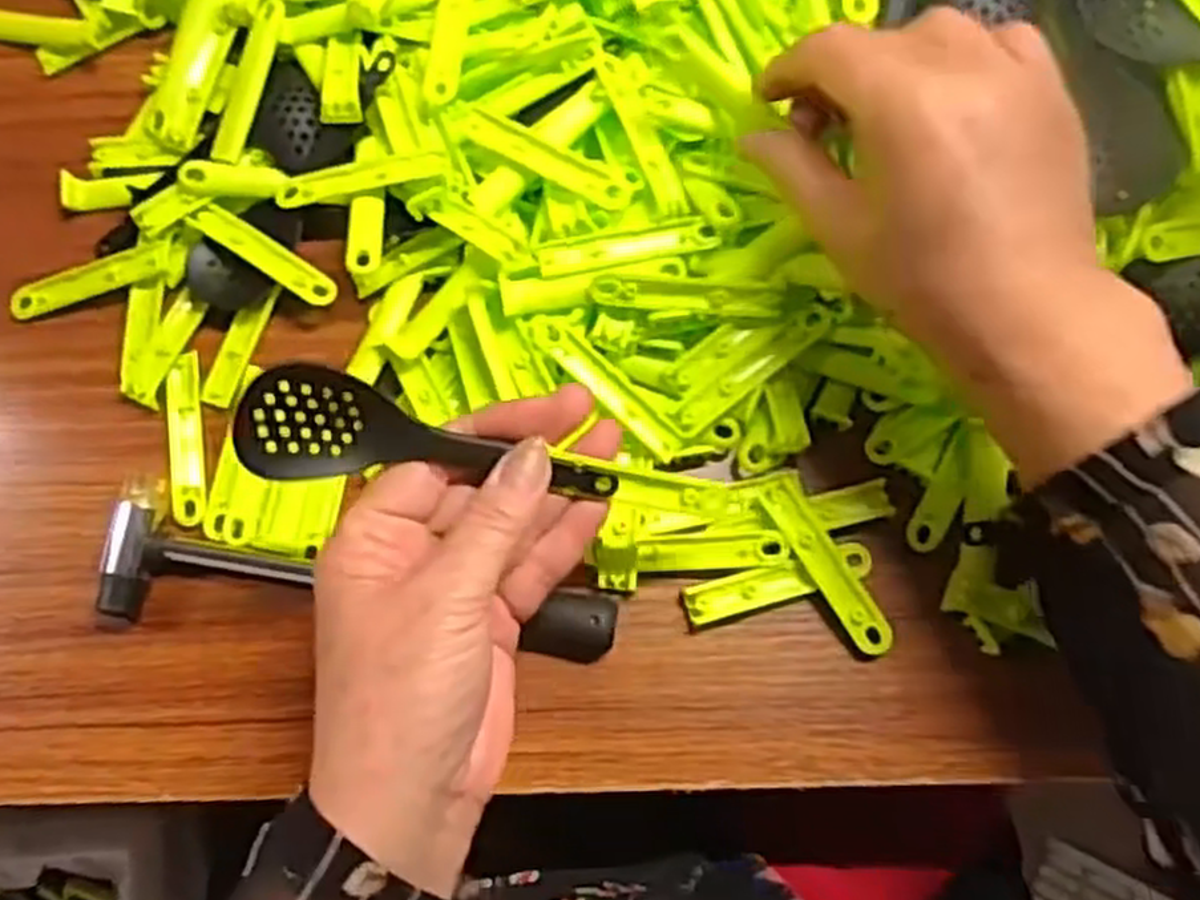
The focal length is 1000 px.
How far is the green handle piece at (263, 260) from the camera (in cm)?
42.8
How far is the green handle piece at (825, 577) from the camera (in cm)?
39.6
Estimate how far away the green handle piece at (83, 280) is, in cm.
43.8
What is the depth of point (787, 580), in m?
0.39
